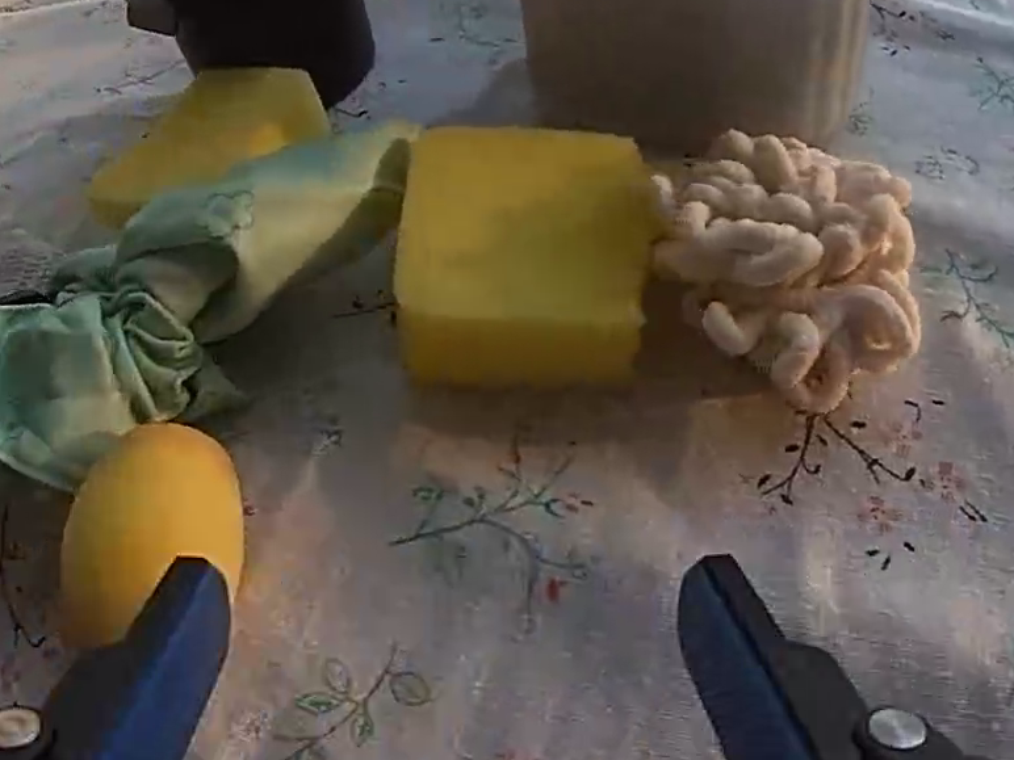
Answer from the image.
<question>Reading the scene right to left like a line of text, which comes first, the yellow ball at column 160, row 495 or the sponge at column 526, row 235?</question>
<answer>The sponge</answer>
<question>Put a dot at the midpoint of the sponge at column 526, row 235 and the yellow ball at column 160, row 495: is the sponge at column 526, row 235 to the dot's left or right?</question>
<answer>Right</answer>
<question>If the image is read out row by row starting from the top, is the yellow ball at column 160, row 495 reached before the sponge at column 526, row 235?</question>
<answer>No</answer>
